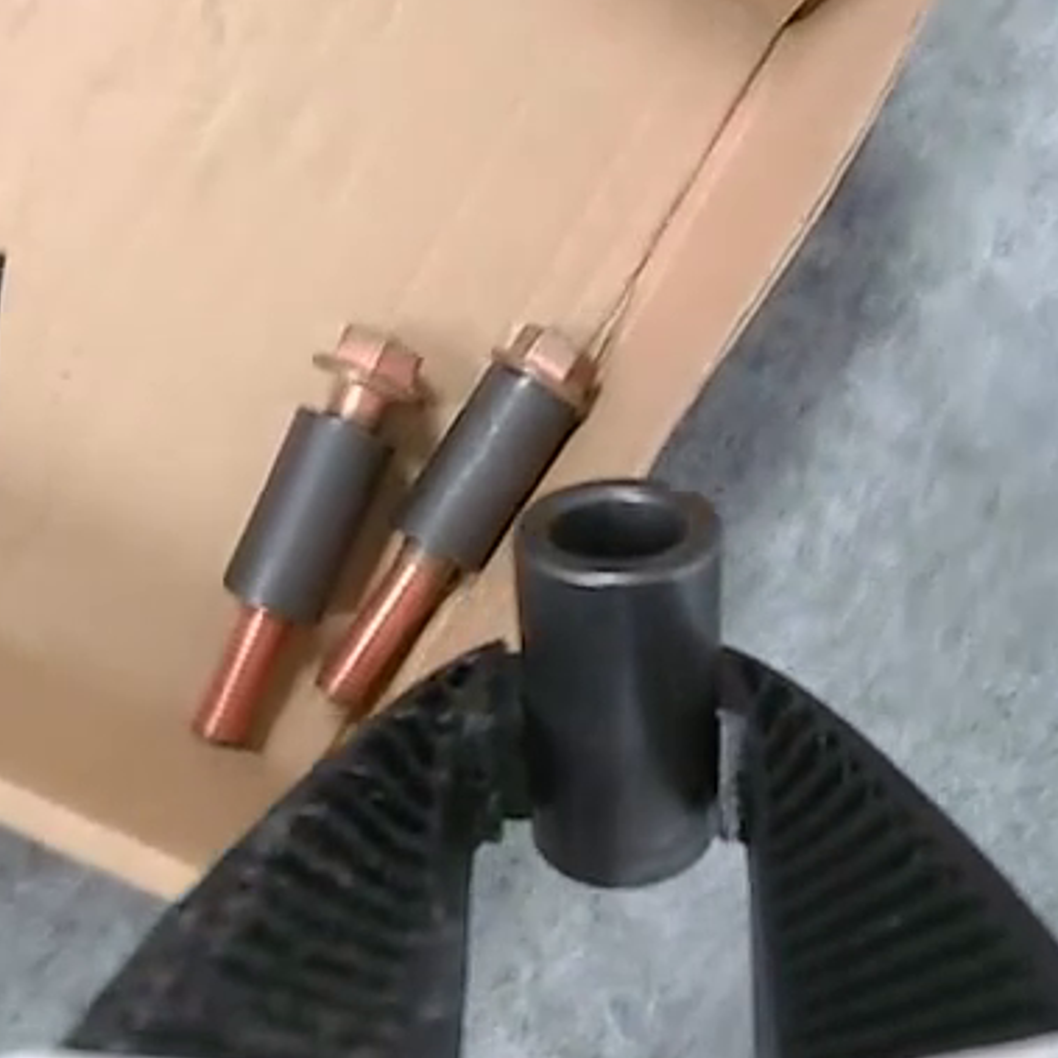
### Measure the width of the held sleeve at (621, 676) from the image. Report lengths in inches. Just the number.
0.8

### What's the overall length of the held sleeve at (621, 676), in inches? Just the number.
1.6

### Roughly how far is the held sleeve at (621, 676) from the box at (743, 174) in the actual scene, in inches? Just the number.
5.1

